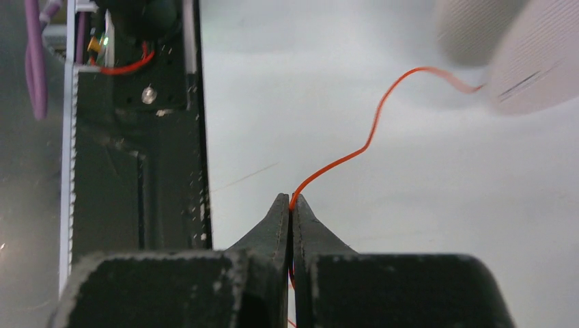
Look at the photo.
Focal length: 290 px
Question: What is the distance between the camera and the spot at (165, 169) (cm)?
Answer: About 29 centimetres.

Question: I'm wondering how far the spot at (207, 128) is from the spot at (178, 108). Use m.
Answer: Looks like 0.04 metres.

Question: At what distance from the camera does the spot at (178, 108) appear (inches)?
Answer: It's about 12 inches away.

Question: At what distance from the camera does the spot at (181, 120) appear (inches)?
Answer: Close to 12 inches.

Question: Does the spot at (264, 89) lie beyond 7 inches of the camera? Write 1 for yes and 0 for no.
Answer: 1

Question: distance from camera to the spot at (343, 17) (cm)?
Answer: 37 centimetres.

